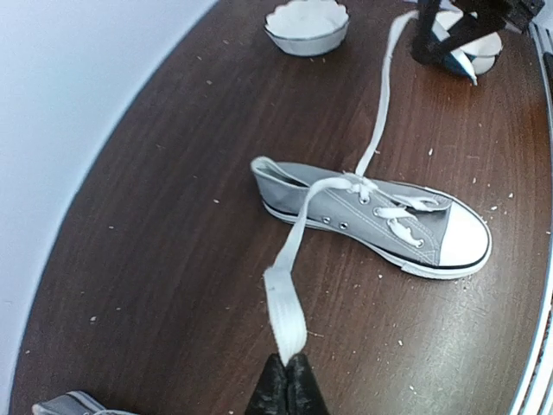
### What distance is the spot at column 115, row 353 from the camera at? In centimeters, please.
Depth: 31.6 centimeters.

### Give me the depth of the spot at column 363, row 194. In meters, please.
That's 0.254 meters.

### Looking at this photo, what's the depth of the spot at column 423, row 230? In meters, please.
The depth is 0.244 meters.

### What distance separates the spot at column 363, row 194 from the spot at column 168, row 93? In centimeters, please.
My estimate is 39.8 centimeters.

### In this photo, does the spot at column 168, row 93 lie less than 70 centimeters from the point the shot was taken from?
yes

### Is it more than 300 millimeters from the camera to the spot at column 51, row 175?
yes

